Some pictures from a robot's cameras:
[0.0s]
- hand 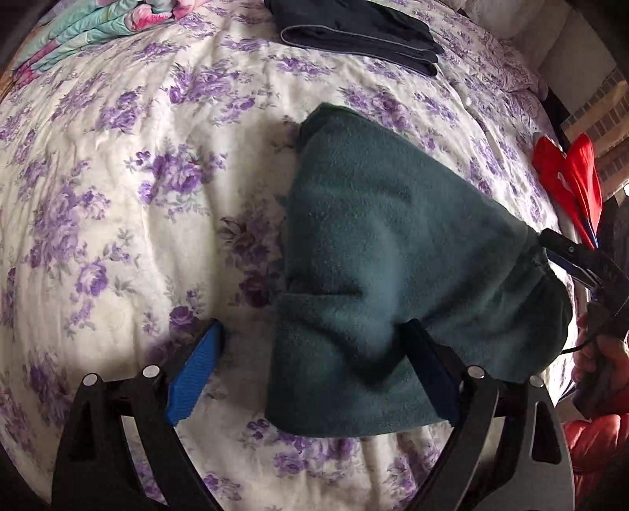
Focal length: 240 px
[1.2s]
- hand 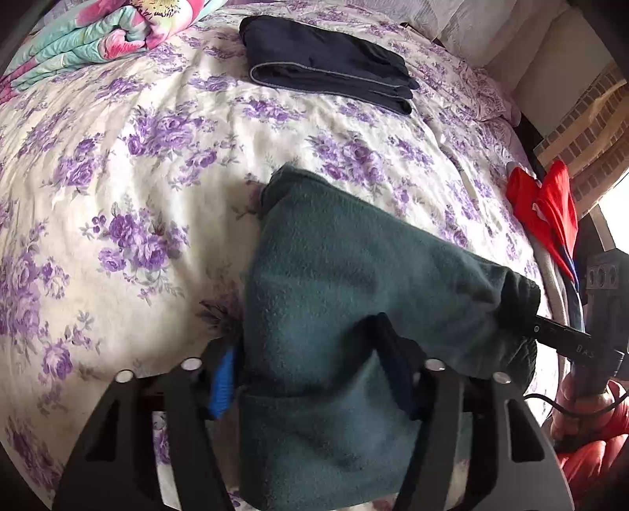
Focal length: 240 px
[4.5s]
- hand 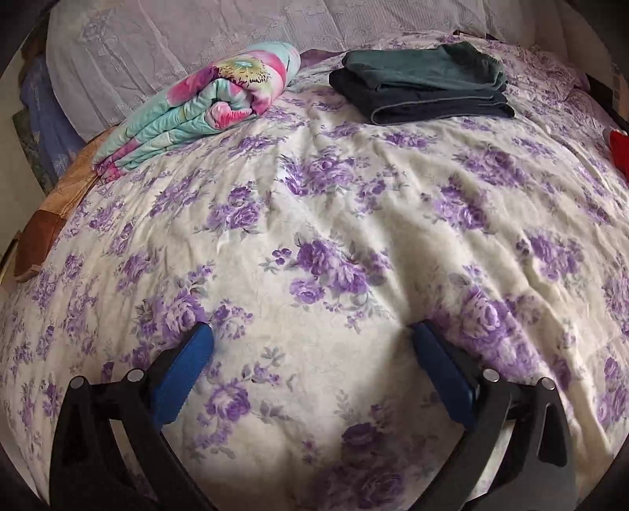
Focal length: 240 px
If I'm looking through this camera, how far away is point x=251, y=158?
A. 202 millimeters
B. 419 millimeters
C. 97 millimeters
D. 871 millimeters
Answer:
A. 202 millimeters
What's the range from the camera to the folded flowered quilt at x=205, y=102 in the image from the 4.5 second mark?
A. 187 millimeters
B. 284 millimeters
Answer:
B. 284 millimeters
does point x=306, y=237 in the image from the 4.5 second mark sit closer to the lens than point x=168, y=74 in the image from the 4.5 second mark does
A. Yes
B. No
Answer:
A. Yes
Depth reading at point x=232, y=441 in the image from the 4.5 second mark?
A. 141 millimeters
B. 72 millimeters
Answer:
B. 72 millimeters
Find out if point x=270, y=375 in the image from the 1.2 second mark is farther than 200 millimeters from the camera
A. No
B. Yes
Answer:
A. No
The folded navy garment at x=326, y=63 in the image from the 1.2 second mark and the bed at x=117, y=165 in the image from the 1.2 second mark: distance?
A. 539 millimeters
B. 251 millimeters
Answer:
B. 251 millimeters
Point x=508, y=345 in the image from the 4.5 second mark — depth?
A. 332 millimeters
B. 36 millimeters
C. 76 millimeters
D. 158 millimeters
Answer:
C. 76 millimeters
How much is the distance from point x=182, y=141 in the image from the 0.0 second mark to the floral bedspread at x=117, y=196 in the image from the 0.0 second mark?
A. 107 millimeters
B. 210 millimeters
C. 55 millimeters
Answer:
C. 55 millimeters
